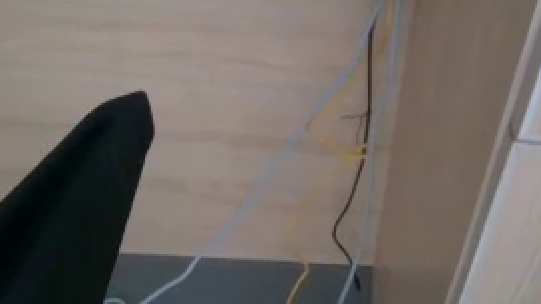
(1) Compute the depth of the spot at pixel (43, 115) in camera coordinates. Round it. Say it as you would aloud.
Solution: One hundred seven centimetres
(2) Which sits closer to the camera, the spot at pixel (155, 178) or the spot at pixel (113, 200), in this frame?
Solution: The spot at pixel (113, 200)
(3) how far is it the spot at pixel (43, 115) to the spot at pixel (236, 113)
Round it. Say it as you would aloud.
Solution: Thirty centimetres
